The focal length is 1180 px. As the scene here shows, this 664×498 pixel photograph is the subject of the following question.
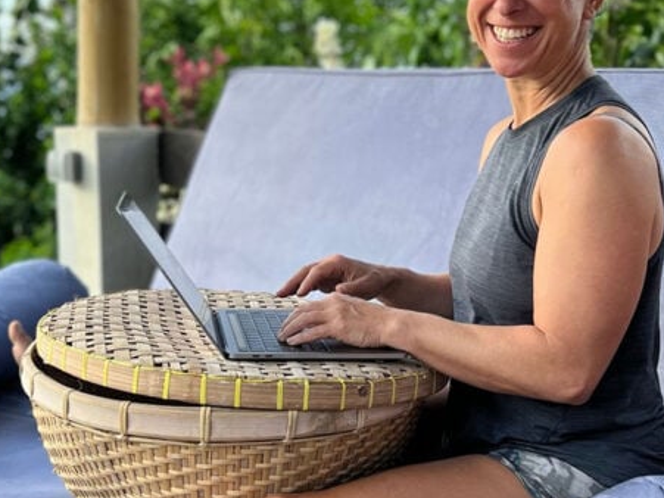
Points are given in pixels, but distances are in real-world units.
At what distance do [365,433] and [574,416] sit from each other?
26 centimetres

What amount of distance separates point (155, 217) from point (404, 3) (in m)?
2.40

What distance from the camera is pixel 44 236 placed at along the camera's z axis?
4.94 metres

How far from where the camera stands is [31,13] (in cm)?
530

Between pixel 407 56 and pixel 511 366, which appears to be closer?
pixel 511 366

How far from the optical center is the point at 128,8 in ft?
11.5

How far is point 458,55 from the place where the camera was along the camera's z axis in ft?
13.5

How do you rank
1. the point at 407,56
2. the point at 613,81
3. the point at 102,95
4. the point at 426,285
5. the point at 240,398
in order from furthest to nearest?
the point at 407,56
the point at 102,95
the point at 613,81
the point at 426,285
the point at 240,398

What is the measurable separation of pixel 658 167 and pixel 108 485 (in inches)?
30.7

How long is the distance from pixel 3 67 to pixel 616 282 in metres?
4.35

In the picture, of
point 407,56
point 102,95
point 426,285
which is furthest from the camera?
point 407,56

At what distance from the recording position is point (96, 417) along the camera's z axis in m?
1.39

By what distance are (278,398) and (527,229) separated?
0.38 meters

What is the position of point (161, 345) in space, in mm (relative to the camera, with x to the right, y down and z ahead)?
(-212, 120, 1467)

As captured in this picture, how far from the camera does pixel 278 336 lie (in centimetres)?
147

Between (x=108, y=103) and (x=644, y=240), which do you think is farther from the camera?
(x=108, y=103)

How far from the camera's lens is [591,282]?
4.34 ft

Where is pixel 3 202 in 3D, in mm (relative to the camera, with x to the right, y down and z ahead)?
(-1376, -194, 4938)

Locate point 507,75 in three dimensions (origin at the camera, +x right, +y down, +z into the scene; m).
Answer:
(0.23, -0.22, 1.53)

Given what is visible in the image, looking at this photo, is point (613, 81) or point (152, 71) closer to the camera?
point (613, 81)

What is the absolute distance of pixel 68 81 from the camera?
5.28m

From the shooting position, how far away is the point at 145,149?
3.62 m

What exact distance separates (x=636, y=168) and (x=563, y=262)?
0.46ft
